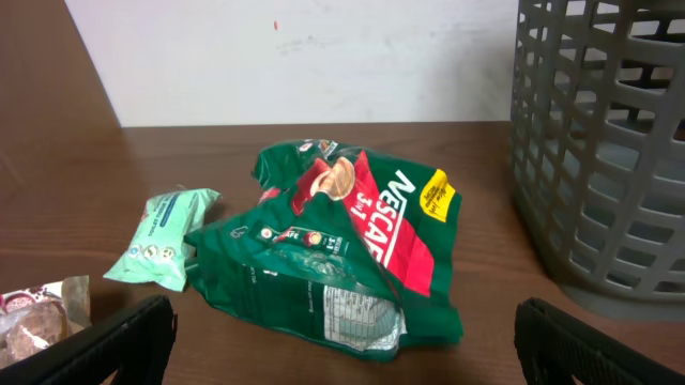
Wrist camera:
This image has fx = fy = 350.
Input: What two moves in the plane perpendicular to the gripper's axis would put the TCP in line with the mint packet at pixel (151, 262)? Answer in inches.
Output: Left 7.2 inches and down 5.1 inches.
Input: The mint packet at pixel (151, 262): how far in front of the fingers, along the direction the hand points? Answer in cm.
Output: Roughly 19.2 centimetres.
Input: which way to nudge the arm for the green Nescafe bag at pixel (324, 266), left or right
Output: Left.
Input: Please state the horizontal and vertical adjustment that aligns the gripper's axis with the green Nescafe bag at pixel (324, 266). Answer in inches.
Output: Left 0.5 inches and down 2.9 inches.
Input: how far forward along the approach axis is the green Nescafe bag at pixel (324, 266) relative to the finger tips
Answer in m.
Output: Roughly 0.117 metres.
